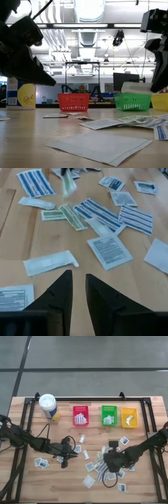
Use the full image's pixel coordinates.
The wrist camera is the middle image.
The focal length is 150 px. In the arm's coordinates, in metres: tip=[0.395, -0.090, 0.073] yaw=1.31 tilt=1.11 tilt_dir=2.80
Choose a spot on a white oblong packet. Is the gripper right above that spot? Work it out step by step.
White oblong packet: at (49, 263)
Going straight down, the gripper lands at: (65, 311)
Offset right in the image ≈ -0.020 m
Offset up in the image ≈ 0.057 m
Image right, in the arm's axes = (cos(yaw), sin(yaw)) = (cos(1.31), sin(1.31)) = (0.258, 0.966)
Image up, in the arm's axes = (-sin(yaw), cos(yaw)) = (-0.966, 0.258)
Move = offset right · image right + offset up · image up = -0.020 · (0.258, 0.966) + 0.057 · (-0.966, 0.258) = (-0.060, -0.005) m
Goal = tip + move = (0.395, -0.090) + (-0.060, -0.005) = (0.335, -0.095) m
Length of the move = √((-0.060)² + (-0.005)²) = 0.060 m
Lined up (within 0.02 m)? 0.060 ≥ 0.02, so no
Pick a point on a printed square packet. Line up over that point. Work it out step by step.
Printed square packet: at (110, 252)
Going straight down, the gripper lands at: (65, 311)
Offset right in the image ≈ 0.060 m
Offset up in the image ≈ 0.081 m
Image right, in the arm's axes = (cos(yaw), sin(yaw)) = (cos(1.31), sin(1.31)) = (0.258, 0.966)
Image up, in the arm's axes = (-sin(yaw), cos(yaw)) = (-0.966, 0.258)
Move = offset right · image right + offset up · image up = 0.060 · (0.258, 0.966) + 0.081 · (-0.966, 0.258) = (-0.063, 0.079) m
Goal = tip + move = (0.395, -0.090) + (-0.063, 0.079) = (0.332, -0.011) m
Length of the move = √((-0.063)² + 0.079²) = 0.101 m
Already lined up (within 0.02 m)? 0.101 ≥ 0.02, so no
